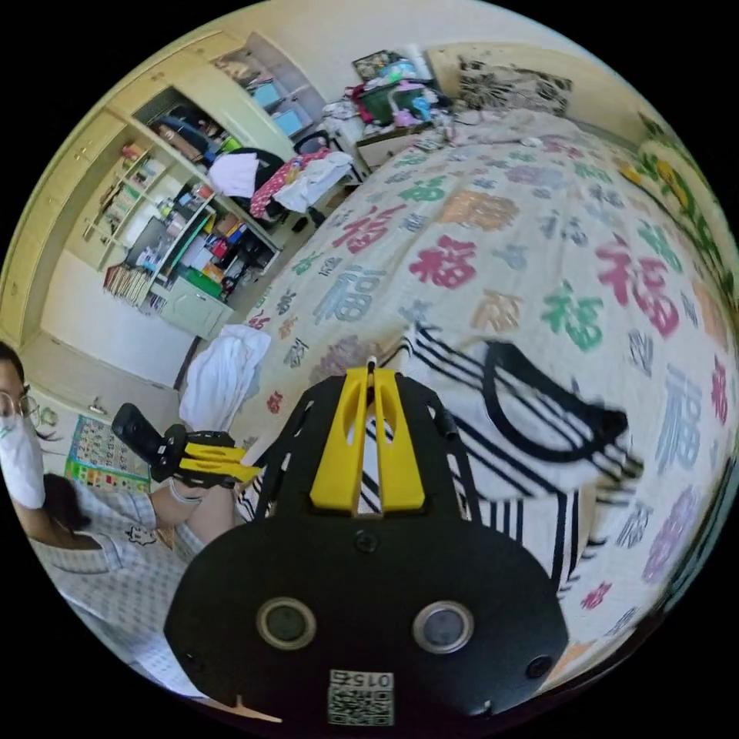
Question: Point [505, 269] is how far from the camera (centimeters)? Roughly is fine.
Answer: 29 cm

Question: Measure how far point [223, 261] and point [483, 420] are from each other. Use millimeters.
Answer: 2525 mm

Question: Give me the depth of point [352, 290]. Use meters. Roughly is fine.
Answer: 0.44 m

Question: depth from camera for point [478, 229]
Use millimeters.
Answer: 346 mm

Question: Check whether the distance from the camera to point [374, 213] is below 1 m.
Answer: Yes

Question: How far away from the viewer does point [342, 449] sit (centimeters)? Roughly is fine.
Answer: 7 cm

